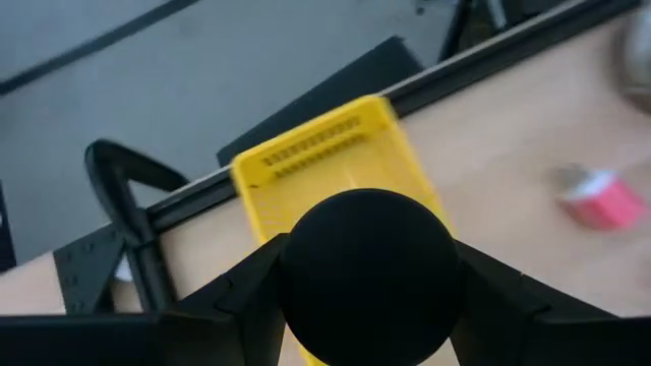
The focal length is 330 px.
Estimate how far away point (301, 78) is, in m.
1.193
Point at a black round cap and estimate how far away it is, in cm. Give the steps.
Location: (371, 281)
Endpoints: (280, 278), (458, 276)
Size in the image = √((458 - 280)² + (278 - 276)²) = 178 px
True size ≈ 4.5 cm
Distance = focal length · true size / size in the image = 330 · 4.5 / 178 = 8.3 cm
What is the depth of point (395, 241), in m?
0.082
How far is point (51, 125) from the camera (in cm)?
129.4
